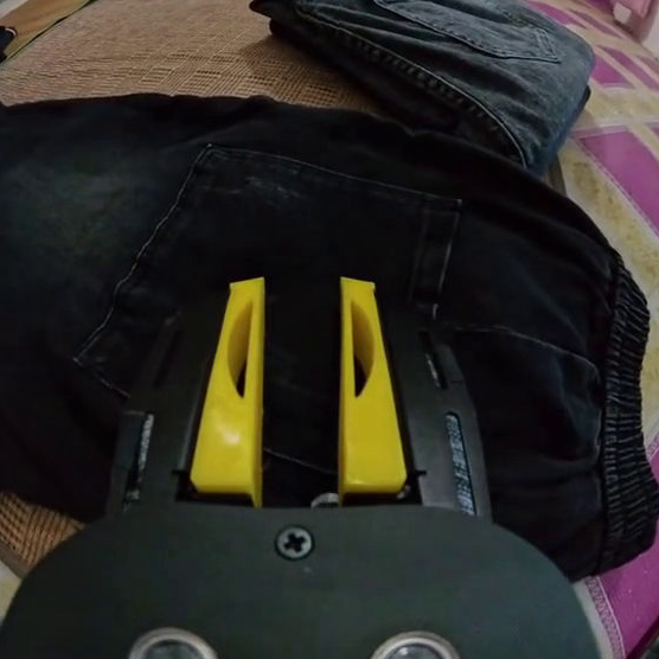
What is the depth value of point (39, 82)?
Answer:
I'd say 28.4 cm.
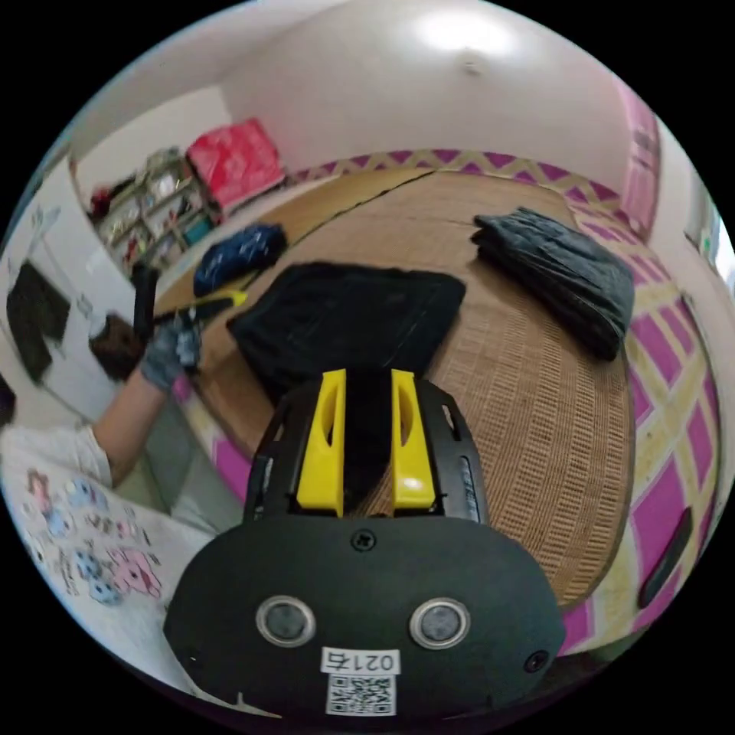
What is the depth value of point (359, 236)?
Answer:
I'd say 57.3 cm.
